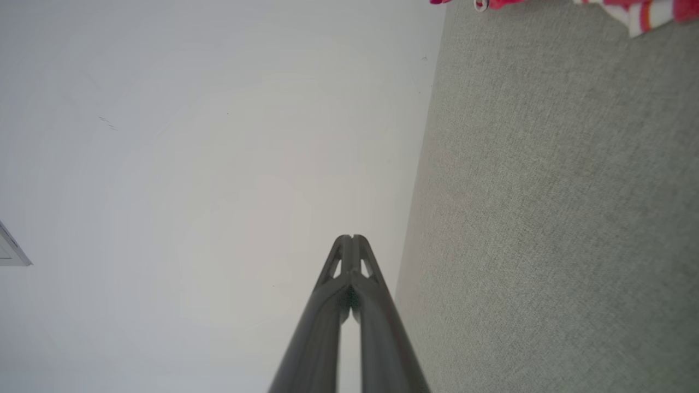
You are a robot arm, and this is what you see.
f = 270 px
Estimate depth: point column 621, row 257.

Approximately 111 millimeters.

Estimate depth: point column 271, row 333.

Approximately 734 millimeters.

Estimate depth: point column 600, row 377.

Approximately 120 millimeters.

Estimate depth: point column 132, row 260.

Approximately 583 millimeters.

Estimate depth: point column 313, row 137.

Approximately 532 millimeters.

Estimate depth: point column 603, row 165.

Approximately 118 millimeters.

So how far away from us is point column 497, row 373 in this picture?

Approximately 198 millimeters.

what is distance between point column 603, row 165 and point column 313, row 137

Approximately 464 millimeters.

